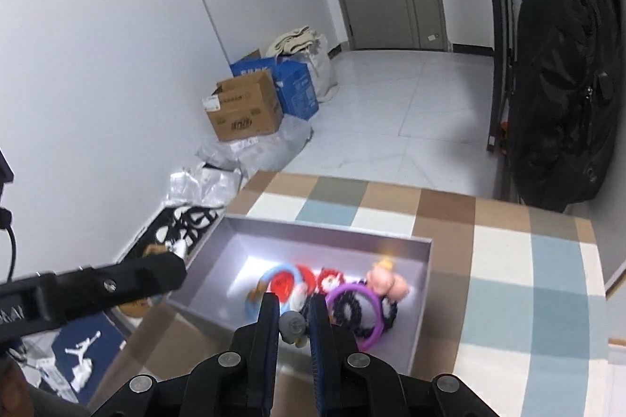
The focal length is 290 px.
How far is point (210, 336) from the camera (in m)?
0.236
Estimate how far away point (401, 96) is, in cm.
135.3
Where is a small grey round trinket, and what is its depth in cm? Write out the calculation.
Location: (293, 326)
Edges: (292, 310), (292, 344)
Apparent size = 344 - 310 = 34 px
Actual size ≈ 1.4 cm
Depth = focal length × actual size / apparent size = 290 × 1.4 / 34 = 11.9 cm
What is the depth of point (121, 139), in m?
0.860
